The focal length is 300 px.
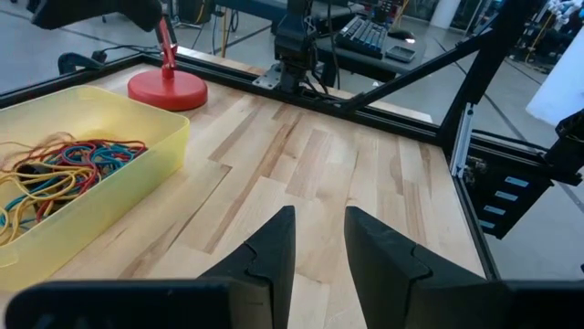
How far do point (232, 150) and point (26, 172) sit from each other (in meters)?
0.254

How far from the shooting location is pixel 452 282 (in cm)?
5.6

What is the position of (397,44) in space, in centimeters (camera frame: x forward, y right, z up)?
(110.0, 38.6, 46.1)

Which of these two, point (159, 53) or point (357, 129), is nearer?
point (357, 129)

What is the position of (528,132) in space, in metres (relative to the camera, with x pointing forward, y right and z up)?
(3.055, 2.451, 0.371)

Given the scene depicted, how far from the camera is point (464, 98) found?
0.581 metres

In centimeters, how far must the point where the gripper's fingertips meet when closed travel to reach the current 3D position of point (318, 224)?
28.1

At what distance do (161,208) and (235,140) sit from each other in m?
0.192

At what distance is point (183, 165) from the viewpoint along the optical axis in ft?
1.403

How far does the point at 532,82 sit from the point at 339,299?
20.157ft

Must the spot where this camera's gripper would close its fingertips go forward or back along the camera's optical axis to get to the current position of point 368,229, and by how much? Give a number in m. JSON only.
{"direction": "back", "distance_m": 0.026}

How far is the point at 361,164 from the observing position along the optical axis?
0.524m

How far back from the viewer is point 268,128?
0.563m

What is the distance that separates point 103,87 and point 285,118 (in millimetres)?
362

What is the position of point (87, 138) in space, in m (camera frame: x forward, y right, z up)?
(0.436, -0.309, 0.043)

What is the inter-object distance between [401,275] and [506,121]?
394.5 cm

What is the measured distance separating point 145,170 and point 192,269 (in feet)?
0.421

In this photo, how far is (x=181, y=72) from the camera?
2.054ft

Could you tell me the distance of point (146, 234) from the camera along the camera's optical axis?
1.052 feet

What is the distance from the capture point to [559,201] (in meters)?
2.183

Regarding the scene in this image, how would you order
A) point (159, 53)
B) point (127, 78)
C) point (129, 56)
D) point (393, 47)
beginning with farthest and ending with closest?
point (393, 47), point (159, 53), point (129, 56), point (127, 78)

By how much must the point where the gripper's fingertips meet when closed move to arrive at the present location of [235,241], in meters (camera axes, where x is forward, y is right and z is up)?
(0.227, -0.077, -0.065)

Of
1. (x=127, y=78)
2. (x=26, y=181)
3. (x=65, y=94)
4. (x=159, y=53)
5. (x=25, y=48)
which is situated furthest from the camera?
(x=25, y=48)

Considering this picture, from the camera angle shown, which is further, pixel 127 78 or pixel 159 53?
pixel 159 53

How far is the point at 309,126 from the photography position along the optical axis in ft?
1.973

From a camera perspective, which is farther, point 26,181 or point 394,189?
point 394,189

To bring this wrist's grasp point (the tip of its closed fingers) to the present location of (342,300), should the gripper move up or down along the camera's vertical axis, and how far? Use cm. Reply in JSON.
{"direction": "down", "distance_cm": 11.7}
